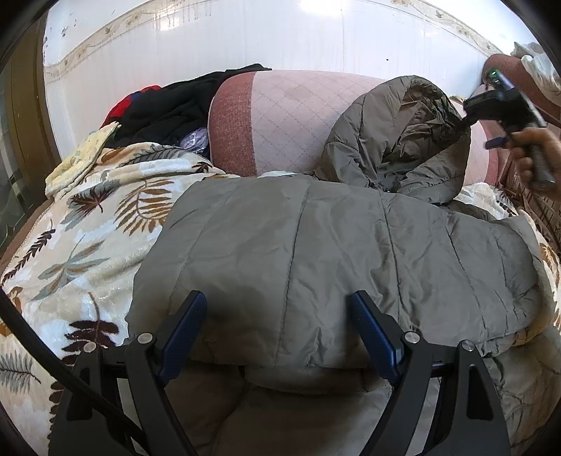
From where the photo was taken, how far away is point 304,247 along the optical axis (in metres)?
0.13

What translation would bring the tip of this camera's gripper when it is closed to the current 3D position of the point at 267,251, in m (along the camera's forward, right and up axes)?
(0.003, -0.007, 0.025)

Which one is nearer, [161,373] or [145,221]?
[161,373]

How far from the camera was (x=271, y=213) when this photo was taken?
0.520 ft

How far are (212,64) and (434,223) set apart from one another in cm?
69.7

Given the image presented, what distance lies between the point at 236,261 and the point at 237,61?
651 millimetres

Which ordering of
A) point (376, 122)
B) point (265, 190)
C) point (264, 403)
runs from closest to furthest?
1. point (264, 403)
2. point (265, 190)
3. point (376, 122)

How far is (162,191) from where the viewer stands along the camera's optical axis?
0.32 metres

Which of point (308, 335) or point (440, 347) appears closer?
point (440, 347)

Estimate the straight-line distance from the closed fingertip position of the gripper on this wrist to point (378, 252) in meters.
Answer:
0.07

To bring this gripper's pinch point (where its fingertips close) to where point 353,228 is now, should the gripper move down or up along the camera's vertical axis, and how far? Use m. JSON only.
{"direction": "up", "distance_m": 0.040}

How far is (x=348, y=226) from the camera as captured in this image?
0.15 meters

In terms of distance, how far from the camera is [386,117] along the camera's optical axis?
24.2 centimetres

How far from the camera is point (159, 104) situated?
42.3cm

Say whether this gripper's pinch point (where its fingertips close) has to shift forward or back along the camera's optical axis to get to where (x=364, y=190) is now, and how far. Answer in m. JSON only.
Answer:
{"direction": "forward", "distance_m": 0.053}

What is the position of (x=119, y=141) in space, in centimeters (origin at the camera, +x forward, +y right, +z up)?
(42.0, -43.0, 25.0)

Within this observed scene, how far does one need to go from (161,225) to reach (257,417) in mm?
262

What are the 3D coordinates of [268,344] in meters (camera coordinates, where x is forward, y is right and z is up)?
(0.100, -0.005, -0.056)

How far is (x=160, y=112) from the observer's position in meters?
0.42

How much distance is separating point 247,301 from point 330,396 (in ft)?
0.25

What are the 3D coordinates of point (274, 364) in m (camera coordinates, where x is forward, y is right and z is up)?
(0.100, -0.002, -0.069)

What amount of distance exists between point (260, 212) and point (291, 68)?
0.59 meters

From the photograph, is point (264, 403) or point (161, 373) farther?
point (264, 403)

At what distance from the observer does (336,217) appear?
15.6 cm

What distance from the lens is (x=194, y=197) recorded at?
0.612ft

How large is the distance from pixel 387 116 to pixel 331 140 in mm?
93

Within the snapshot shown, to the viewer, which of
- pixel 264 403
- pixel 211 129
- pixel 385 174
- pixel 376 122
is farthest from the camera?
pixel 211 129
